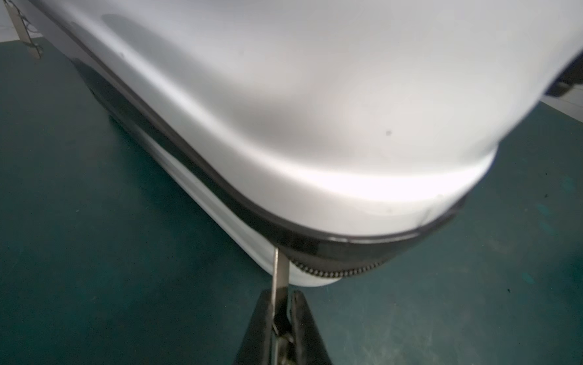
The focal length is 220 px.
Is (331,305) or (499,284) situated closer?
(331,305)

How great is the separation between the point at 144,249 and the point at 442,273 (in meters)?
0.277

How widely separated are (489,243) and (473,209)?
0.039 meters

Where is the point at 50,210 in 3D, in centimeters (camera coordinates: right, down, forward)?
(-22.1, 2.4, 19.3)

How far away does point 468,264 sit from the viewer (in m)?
0.228

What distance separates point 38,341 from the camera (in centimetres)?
14.5

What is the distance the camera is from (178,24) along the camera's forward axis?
2.33 inches

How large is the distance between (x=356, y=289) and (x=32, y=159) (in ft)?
1.136

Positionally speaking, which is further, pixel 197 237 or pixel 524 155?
pixel 524 155

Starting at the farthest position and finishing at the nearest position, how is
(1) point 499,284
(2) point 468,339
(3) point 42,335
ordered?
(1) point 499,284 > (2) point 468,339 > (3) point 42,335

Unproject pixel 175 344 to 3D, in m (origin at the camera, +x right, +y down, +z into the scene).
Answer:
(-0.084, 0.109, 0.156)

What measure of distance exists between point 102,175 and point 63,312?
0.392 ft

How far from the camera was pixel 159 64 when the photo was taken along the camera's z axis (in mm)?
70

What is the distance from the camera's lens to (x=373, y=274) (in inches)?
8.15

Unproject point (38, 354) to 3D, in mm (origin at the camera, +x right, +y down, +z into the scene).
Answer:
(-169, 108, 141)

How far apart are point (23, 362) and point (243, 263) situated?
15.1cm

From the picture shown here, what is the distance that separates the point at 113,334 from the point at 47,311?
0.053 m

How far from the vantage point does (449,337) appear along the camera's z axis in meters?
0.187

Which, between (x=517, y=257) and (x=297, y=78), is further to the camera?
(x=517, y=257)

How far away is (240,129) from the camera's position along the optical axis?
64 millimetres

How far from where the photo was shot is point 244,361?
0.060 m

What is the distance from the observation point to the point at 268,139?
2.40 inches

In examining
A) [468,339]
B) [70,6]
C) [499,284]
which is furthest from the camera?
[499,284]
